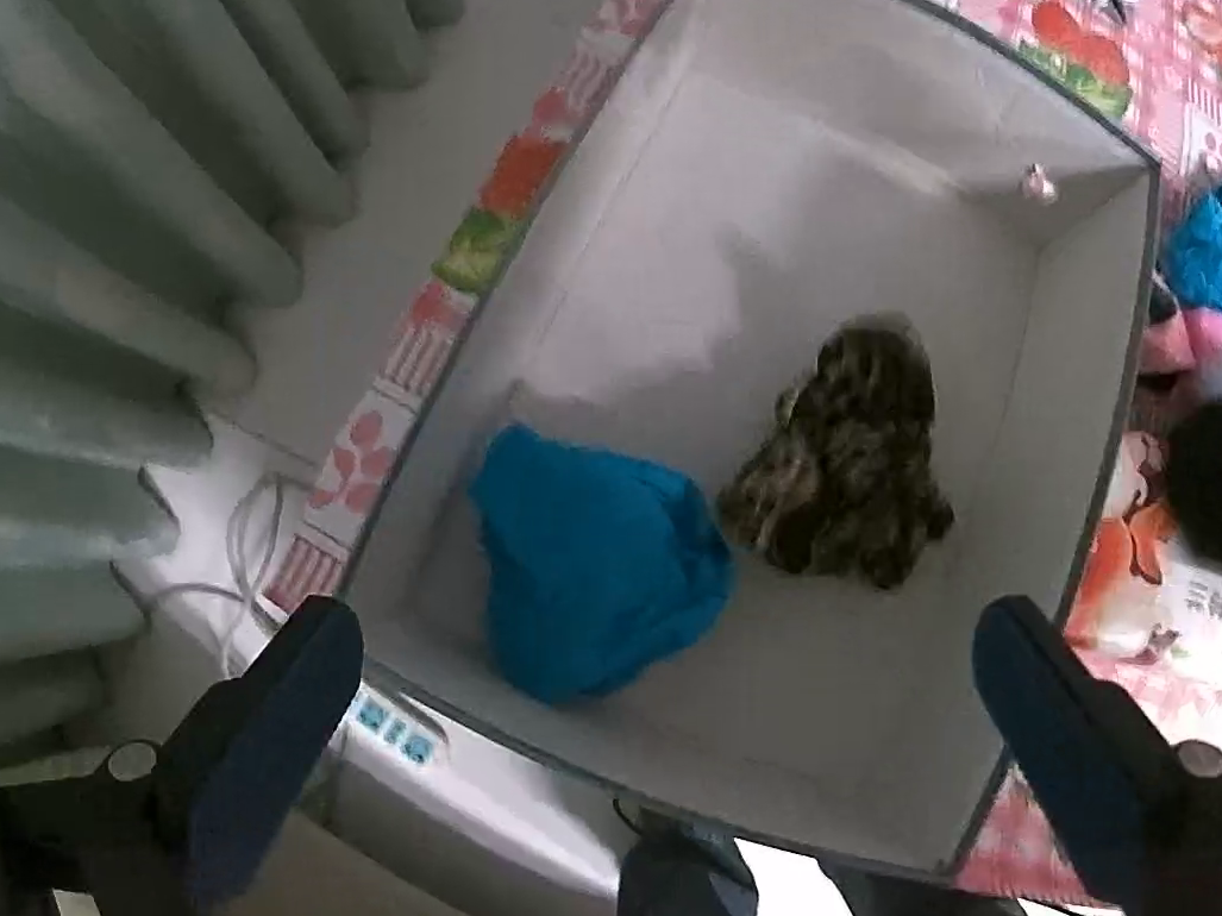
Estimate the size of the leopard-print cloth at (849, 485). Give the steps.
True span ≈ 9.8 cm
Endpoints: (792, 575), (929, 361)
Apparent span = √((929 − 792)² + (575 − 361)²) = 254 px
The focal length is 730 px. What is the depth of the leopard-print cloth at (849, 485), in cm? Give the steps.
Depth = focal length × true span ÷ apparent span = 730 × 9.8 ÷ 254 = 28.2 cm
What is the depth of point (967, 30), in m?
0.243
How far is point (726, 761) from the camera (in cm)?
25.4
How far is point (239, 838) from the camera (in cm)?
6.5
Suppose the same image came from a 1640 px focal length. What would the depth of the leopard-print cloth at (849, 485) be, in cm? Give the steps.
Depth = focal length × true span ÷ apparent span = 1640 × 9.8 ÷ 254 = 63.3 cm
